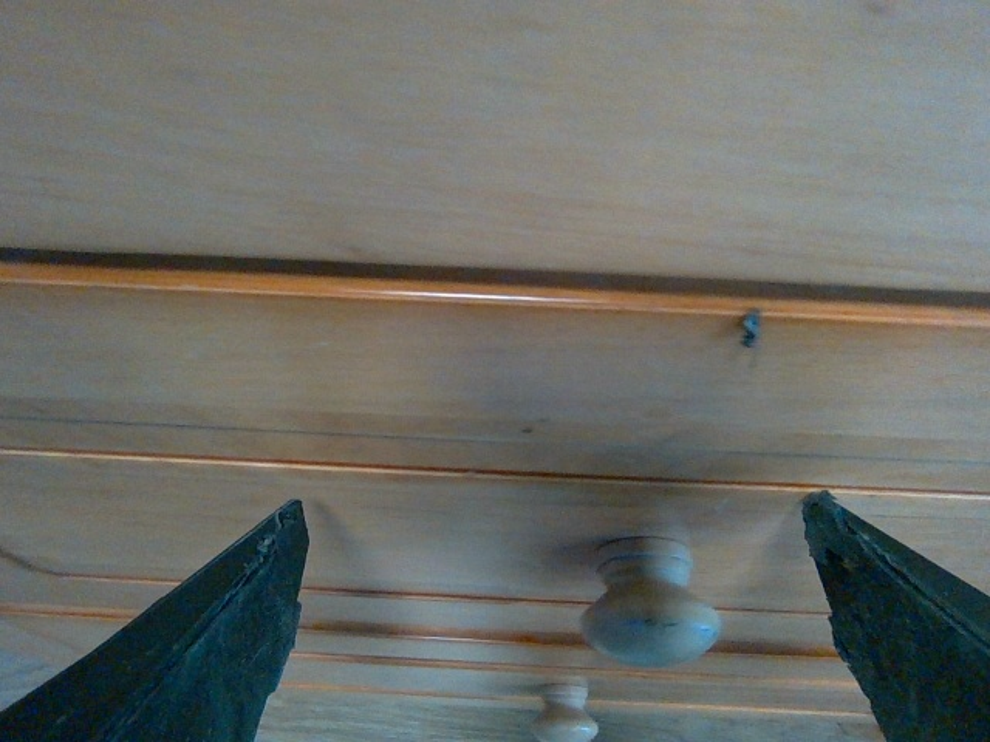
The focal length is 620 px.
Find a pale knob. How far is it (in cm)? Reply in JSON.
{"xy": [648, 599], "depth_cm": 10.6}
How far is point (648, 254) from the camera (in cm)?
6.0
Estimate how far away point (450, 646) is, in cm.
18.3
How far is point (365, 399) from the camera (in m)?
0.08
